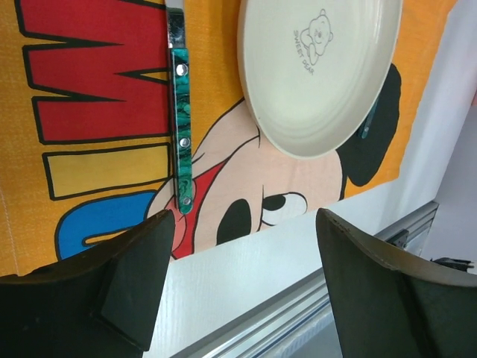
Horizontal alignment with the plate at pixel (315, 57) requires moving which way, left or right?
right

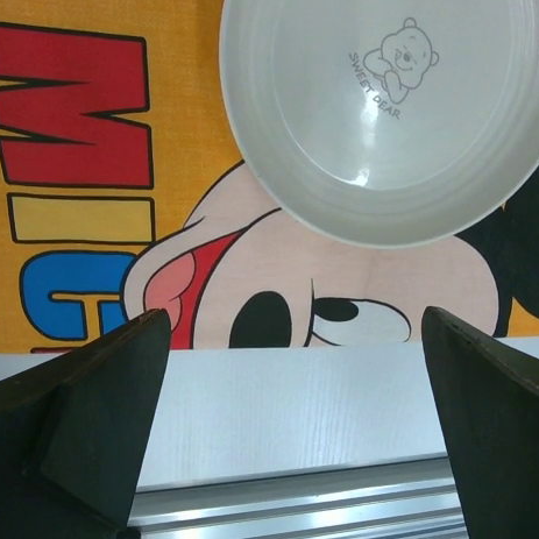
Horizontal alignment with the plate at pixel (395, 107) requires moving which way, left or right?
right

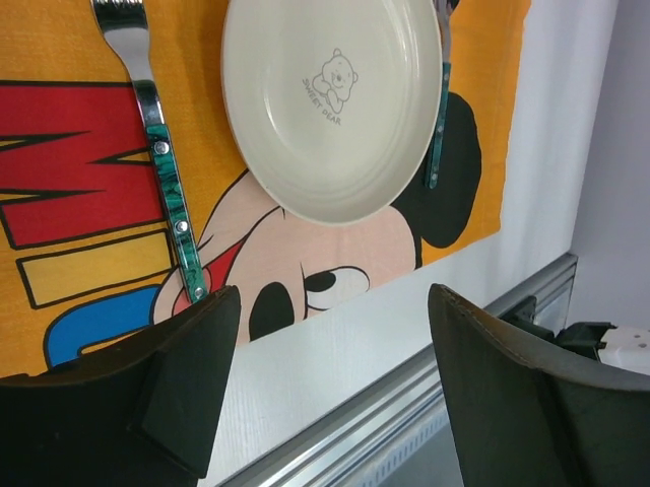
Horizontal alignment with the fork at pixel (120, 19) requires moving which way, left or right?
left

